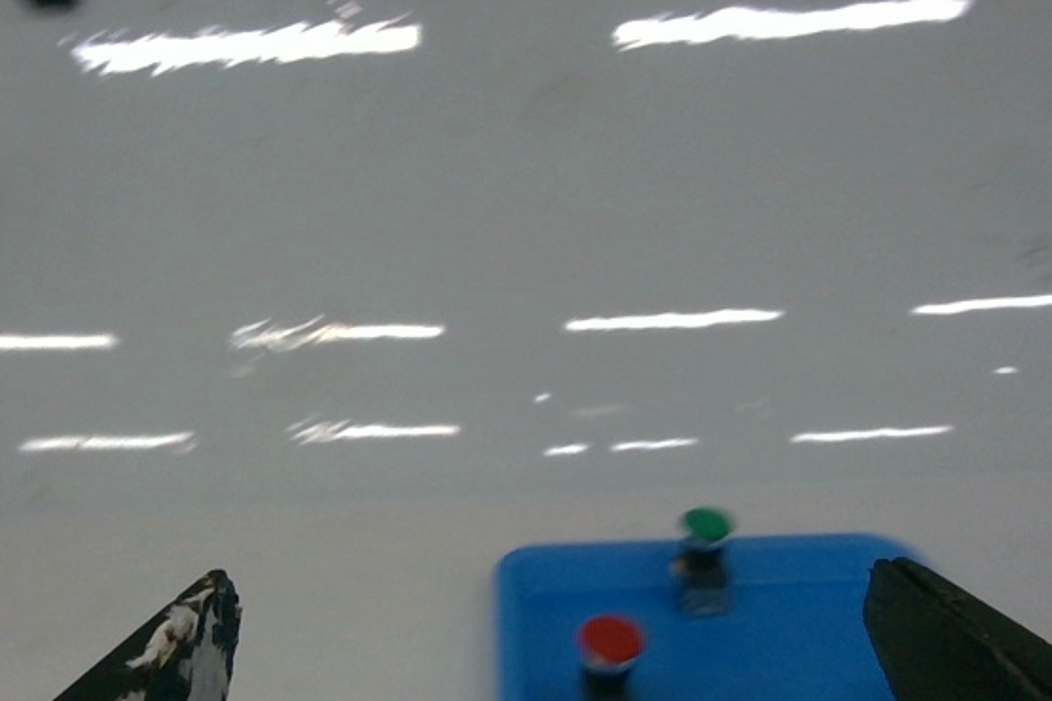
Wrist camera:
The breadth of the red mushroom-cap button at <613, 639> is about 3.6 centimeters.
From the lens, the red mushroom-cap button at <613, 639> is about 43.0 centimeters away.
